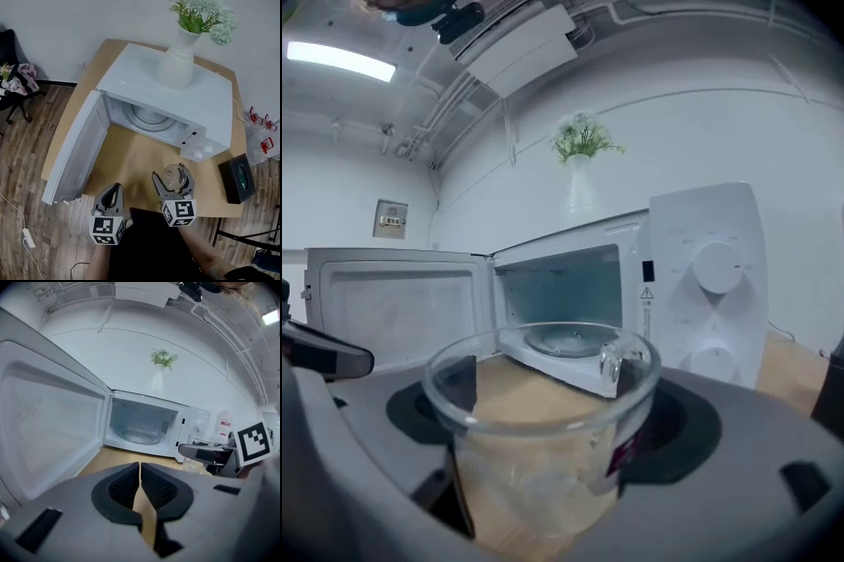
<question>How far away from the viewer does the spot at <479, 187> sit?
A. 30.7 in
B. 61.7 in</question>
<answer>B</answer>
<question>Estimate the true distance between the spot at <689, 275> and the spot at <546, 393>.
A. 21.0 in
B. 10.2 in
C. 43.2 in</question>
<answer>B</answer>
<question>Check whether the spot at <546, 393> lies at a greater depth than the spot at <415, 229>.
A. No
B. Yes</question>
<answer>A</answer>
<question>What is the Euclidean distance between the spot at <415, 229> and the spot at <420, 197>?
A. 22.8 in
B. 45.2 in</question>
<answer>A</answer>
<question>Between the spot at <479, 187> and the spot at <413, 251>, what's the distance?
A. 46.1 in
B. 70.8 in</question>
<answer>B</answer>
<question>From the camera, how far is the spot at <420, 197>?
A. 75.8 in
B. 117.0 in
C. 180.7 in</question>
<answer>A</answer>
